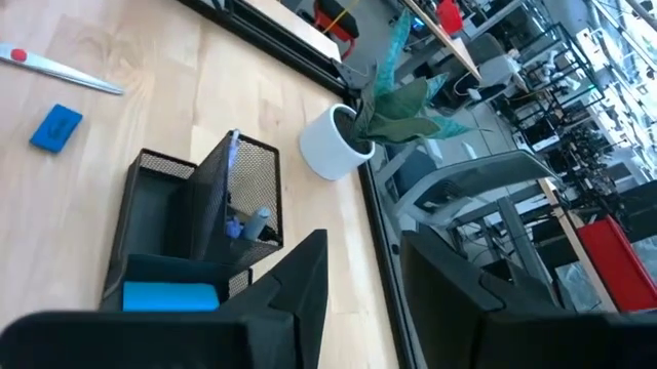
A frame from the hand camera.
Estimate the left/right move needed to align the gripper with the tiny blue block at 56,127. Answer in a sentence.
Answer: I'd say 23.8 cm to the left.
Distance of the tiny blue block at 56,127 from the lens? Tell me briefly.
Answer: Roughly 27.3 cm.
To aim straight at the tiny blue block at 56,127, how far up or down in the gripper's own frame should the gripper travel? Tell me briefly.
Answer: A correction of 0.5 cm up.
